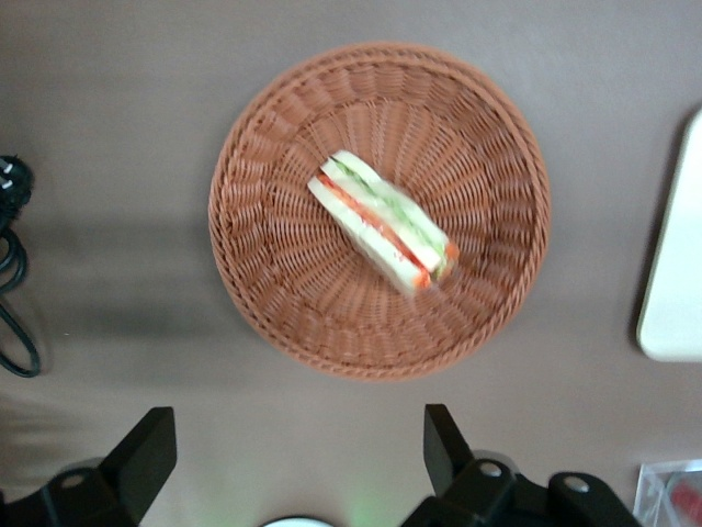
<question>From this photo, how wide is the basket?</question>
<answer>29.1 cm</answer>
